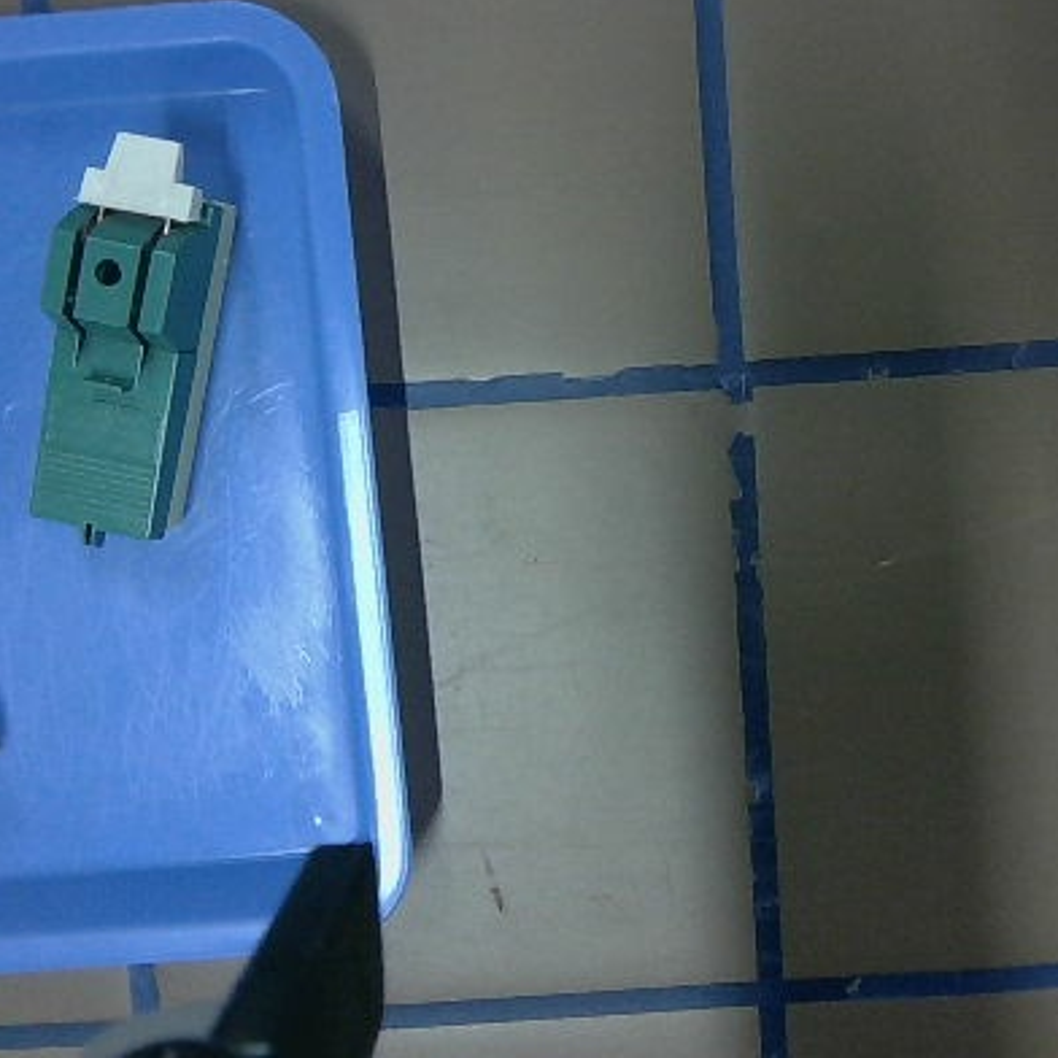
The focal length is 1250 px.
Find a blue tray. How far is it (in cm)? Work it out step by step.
Location: (187, 692)
Endpoints: (28, 19), (99, 964)
Size in pixels = sqrt((99 - 28)**2 + (964 - 19)**2) = 948 px
Actual size ~ 33.2 cm
Distance = focal length * actual size / size in pixels = 1250 * 33.2 / 948 = 43.8 cm
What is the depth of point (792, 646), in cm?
46.7
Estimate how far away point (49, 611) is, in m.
0.462
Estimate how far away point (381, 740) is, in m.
0.439
